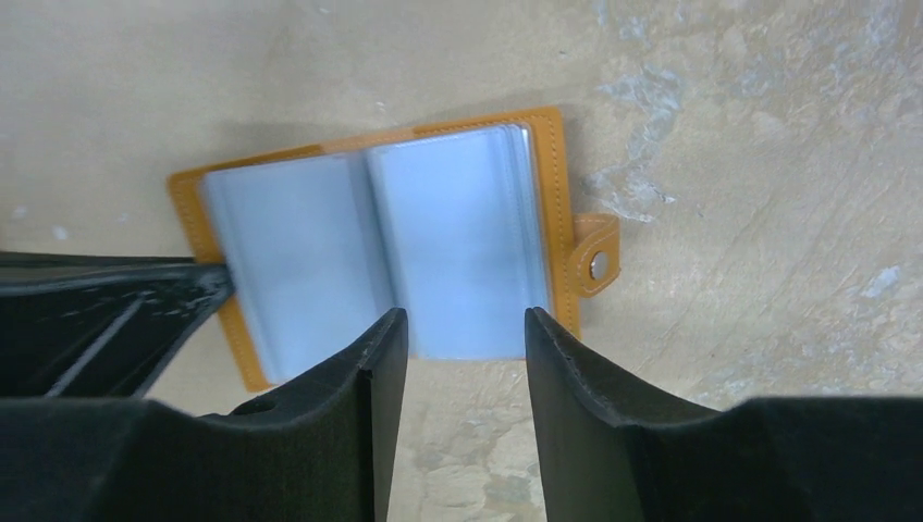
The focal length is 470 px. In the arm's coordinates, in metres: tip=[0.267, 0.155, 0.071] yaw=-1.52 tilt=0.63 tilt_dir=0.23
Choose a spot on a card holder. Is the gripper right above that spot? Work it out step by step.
Card holder: pixel (555, 247)
Going straight down, the gripper lands at: (481, 274)
Error right in the picture ≈ 0.030 m
Error up in the picture ≈ 0.012 m
Picture right, in the arm's axes = (cos(yaw), sin(yaw)) = (cos(-1.52), sin(-1.52)) = (0.051, -0.999)
Picture up, in the arm's axes = (-sin(yaw), cos(yaw)) = (0.999, 0.051)
Move = error right · picture right + error up · picture up = 0.030 · (0.051, -0.999) + 0.012 · (0.999, 0.051) = (0.014, -0.029) m
Target = tip + move = (0.267, 0.155) + (0.014, -0.029) = (0.281, 0.126) m
Length of the move = √(0.014² + (-0.029)²) = 0.032 m
Lined up (within 0.02 m)? 0.032 ≥ 0.02, so no
